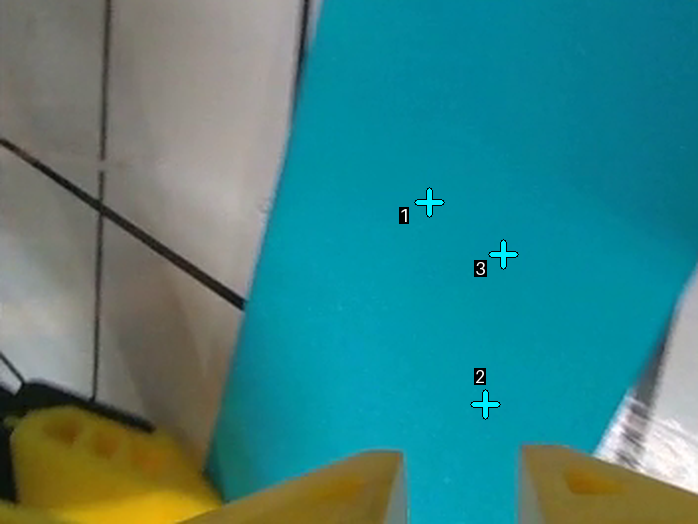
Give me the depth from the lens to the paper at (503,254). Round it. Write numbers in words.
fifteen centimetres
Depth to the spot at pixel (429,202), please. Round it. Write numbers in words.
sixteen centimetres
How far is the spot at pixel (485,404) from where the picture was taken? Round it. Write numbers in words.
fifteen centimetres
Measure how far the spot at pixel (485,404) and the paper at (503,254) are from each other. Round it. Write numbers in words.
three centimetres
